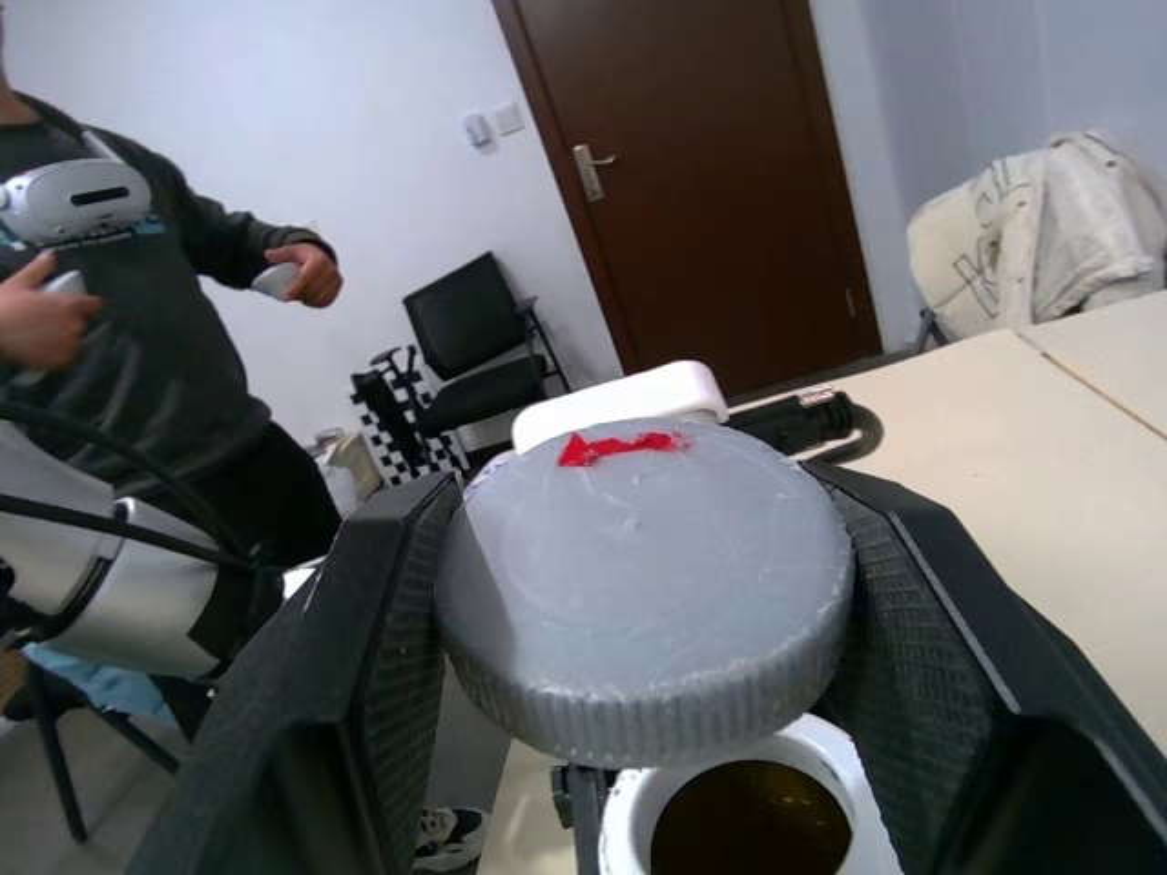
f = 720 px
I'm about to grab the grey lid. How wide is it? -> 44 millimetres
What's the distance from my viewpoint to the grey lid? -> 74 millimetres
